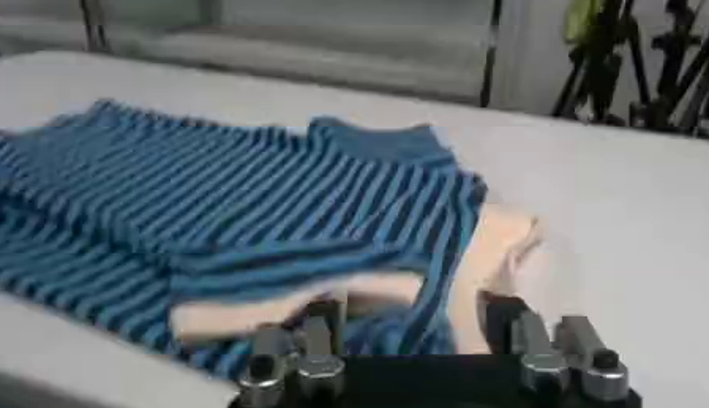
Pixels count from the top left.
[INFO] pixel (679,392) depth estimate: 10 inches
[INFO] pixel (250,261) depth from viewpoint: 14 inches
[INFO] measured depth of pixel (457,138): 25 inches
